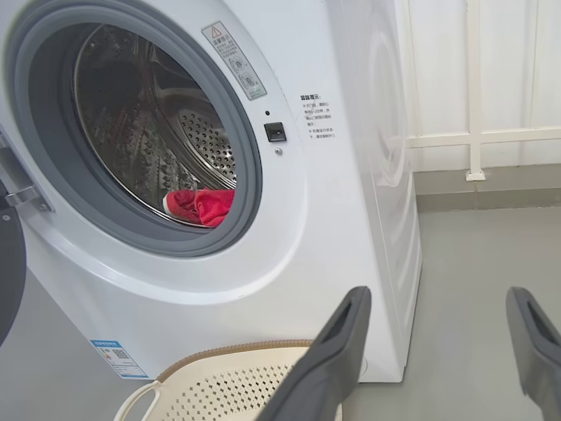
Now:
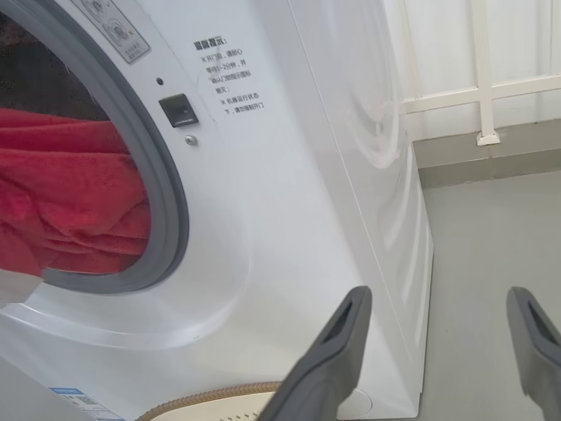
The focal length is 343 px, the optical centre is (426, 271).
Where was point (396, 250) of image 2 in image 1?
[397, 248]
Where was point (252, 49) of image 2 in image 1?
[334, 103]
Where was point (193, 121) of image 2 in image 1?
[283, 140]
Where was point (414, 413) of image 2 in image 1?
[399, 379]
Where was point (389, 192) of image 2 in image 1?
[395, 204]
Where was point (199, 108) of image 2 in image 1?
[291, 132]
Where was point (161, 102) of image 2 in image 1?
[265, 125]
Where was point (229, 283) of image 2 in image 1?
[278, 253]
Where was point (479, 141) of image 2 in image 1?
[468, 177]
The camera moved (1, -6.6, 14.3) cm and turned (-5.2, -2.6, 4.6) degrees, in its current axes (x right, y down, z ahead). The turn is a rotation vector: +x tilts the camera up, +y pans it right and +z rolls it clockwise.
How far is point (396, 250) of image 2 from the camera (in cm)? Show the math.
Match in image 1: (397, 248)
Lens distortion: small
Corrected for the turn = (397, 248) rotated by (5.2, 2.6, -4.6) degrees = (409, 218)
Disparity in y = 218 − 250 = -32 px
Pixels from centre = 218 − 271 = -53 px
Depth = (focal length × move down − pixels from centre × move ahead) / disparity = (343 × (-6.6) − (-53) × 14.3) / (-32) = (-2263.8 − (-757.9)) / (-32) = -1505.9 / (-32) = 47.1 cm
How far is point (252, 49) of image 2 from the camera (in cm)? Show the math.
Match in image 1: (334, 103)
Lens distortion: small
Corrected for the turn = (334, 103) rotated by (5.2, 2.6, -4.6) degrees = (332, 73)
Disparity in x = 332 − 252 = 80 px
Pixels from centre = 332 − 426 = -94 px
Depth = (focal length × move right − pixels from centre × move ahead) / disparity = (343 × 1 − (-94) × 14.3) / 80 = (343 − (-1344.2)) / 80 = 1687.2 / 80 = 21.1 cm
